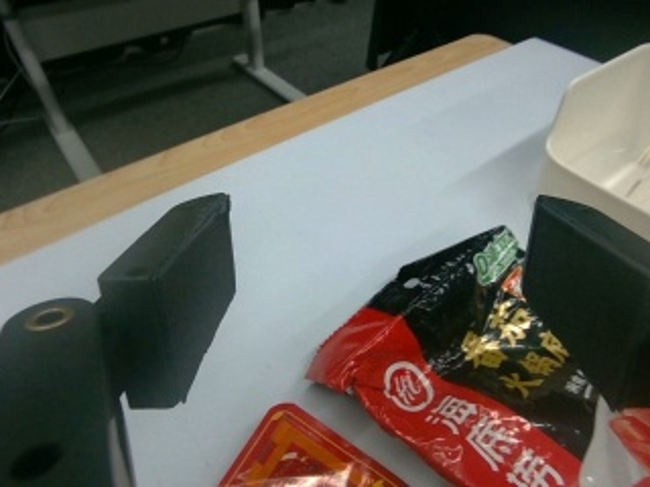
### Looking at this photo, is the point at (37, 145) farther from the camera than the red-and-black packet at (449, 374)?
Yes.

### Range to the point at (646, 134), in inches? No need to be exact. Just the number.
14

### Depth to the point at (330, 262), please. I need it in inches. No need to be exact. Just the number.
11

